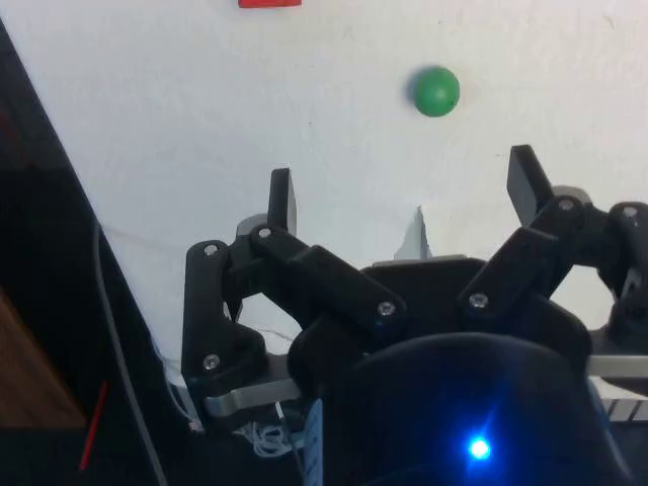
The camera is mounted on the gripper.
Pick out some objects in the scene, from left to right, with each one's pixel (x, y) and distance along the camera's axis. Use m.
brown wooden board: [32, 394]; 1.128 m
red stick: [90, 436]; 1.445 m
green ball: [436, 90]; 0.551 m

